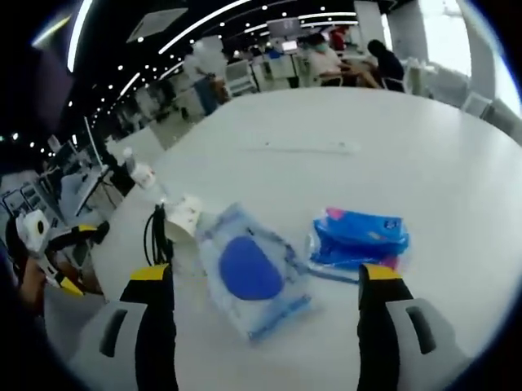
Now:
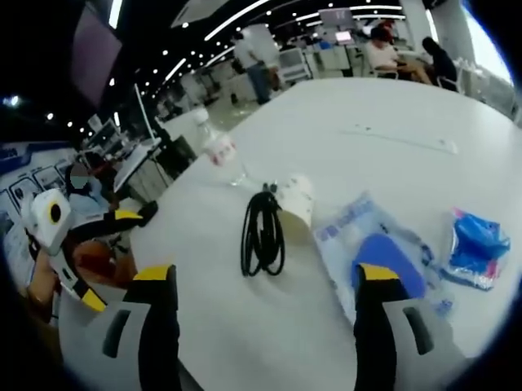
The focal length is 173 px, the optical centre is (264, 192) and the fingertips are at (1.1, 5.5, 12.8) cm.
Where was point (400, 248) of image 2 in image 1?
[262, 248]
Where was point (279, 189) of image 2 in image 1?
[169, 207]
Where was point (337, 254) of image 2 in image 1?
[210, 252]
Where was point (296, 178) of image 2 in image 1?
[185, 197]
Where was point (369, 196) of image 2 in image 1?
[240, 206]
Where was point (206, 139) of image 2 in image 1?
[134, 169]
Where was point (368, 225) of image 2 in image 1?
[236, 229]
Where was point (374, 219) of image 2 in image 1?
[242, 224]
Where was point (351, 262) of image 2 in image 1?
[218, 260]
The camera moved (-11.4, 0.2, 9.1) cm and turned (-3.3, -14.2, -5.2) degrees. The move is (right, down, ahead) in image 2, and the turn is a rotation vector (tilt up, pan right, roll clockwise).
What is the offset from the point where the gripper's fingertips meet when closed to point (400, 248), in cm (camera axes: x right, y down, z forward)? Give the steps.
In image 1: (262, 248)
Lens distortion: too large to triangulate
Depth ≈ 15.0 cm
Right of the camera ≈ 16.2 cm
Down from the camera ≈ 6.7 cm
From the fingertips = (right, down, depth) − fingertips = (16.2, 6.7, 15.0) − (1.1, 5.5, 12.8) = (15.1, 1.2, 2.2) cm
Is that point where the fingertips would close? no
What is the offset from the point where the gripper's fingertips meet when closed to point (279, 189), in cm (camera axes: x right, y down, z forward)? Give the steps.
In image 1: (169, 207)
Lens distortion: too large to triangulate
Depth ≈ 22.8 cm
Right of the camera = (x − centre x) × depth / focal length = (279 − 264) × 22.8 / 173 = 2.0 cm
Down from the camera = (y − centre y) × depth / focal length = (189 − 192) × 22.8 / 173 = -0.4 cm
From the fingertips = (right, down, depth) − fingertips = (2.0, -0.4, 22.8) − (1.1, 5.5, 12.8) = (0.9, -5.9, 10.0) cm
Is that point where the fingertips would close? no
